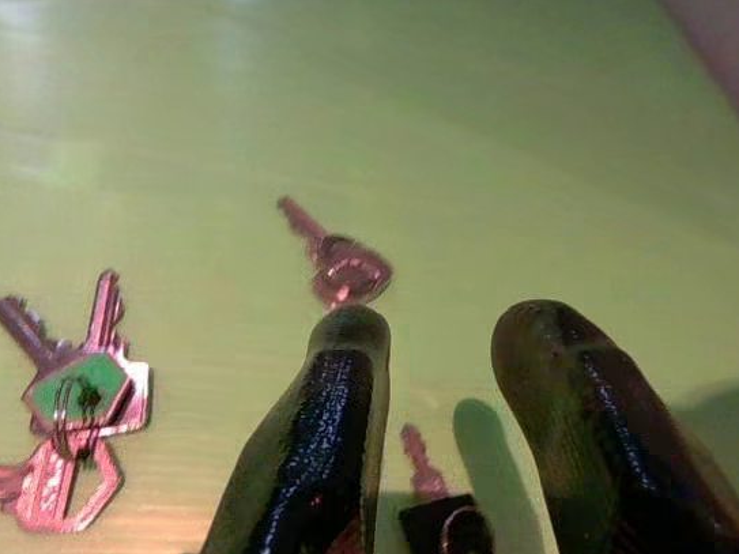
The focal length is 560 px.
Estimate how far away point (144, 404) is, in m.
0.13
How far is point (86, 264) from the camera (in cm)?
15.6
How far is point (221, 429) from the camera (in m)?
0.14
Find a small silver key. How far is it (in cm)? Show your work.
Pixel: (33, 489)
Endpoints: (48, 440), (48, 531)
Span in the image = 531 − 440 = 91 px
Real span ≈ 1.9 cm
Distance from the camera = focal length × real span / span in the image = 560 × 1.9 / 91 = 11.7 cm
